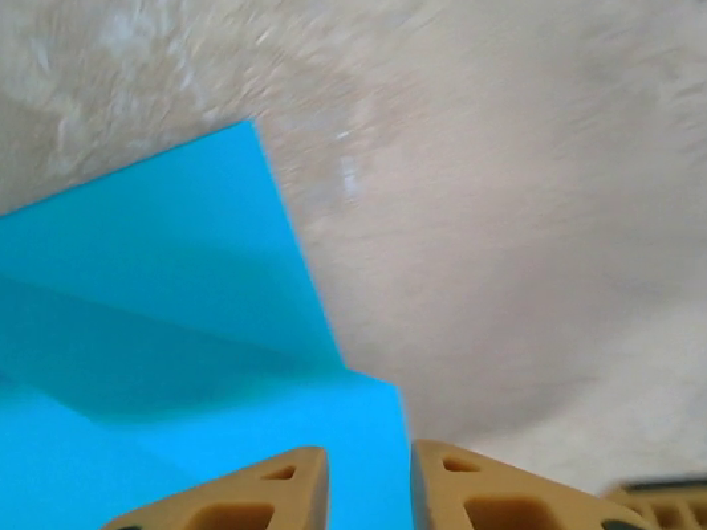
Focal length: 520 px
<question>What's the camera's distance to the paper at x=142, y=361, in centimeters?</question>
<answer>11.9 cm</answer>
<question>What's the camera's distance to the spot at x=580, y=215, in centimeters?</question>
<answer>22.5 cm</answer>
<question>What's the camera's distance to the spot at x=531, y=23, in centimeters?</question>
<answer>18.4 cm</answer>
